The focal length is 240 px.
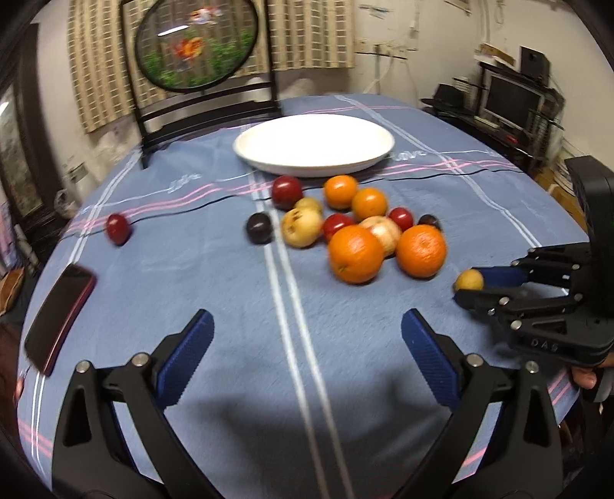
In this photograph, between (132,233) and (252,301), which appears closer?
(252,301)

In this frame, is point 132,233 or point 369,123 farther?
point 369,123

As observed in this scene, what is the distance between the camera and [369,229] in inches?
7.82

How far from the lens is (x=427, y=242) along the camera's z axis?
0.567 feet

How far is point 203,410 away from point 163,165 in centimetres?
44.1

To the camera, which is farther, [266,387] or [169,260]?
[169,260]

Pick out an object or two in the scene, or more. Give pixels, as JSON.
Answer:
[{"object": "phone", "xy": [57, 314]}]

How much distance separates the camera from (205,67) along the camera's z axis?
0.389 metres

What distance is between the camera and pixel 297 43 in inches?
32.10

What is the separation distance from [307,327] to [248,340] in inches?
1.71

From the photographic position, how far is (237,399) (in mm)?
123

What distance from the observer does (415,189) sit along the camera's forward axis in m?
0.277

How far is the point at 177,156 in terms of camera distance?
0.416 meters

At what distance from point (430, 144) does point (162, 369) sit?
48.9cm

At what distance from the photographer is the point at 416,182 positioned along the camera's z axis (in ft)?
0.951

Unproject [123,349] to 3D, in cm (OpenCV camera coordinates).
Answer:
(-16.0, 9.2, 14.4)

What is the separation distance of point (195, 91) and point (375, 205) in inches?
19.50

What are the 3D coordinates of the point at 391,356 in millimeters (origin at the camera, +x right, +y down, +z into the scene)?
(58, 77, 141)
